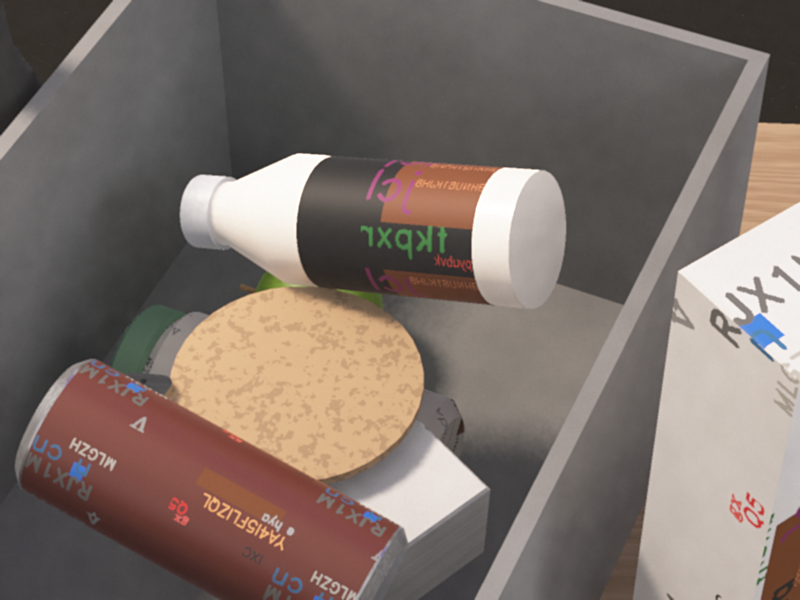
**how far away is the coaster seen at x=304, y=378 from the camera in this shot
No need to be exact.**
Roughly 81 centimetres.

**Quick one: depth of the can seen at x=199, y=496? No need to be exact.**
Roughly 72 centimetres.

**please estimate depth for the bottle seen at x=389, y=227
No need to be exact.**
Roughly 80 centimetres.

**Nearer to camera: the spot at x=771, y=60, or the spot at x=278, y=63?**
The spot at x=278, y=63.

